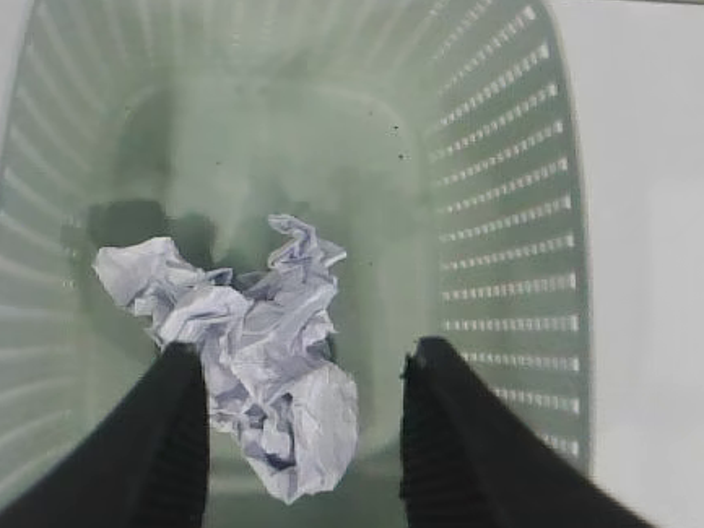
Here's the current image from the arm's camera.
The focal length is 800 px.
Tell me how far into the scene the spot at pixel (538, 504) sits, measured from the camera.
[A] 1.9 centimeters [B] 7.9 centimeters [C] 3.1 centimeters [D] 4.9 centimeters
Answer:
B
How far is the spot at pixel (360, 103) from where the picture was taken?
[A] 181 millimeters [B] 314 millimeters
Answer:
B
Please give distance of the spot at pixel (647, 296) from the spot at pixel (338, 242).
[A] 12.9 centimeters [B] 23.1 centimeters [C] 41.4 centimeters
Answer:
A
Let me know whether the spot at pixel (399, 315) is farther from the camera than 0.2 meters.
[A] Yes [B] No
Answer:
A
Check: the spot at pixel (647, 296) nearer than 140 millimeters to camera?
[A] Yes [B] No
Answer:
B
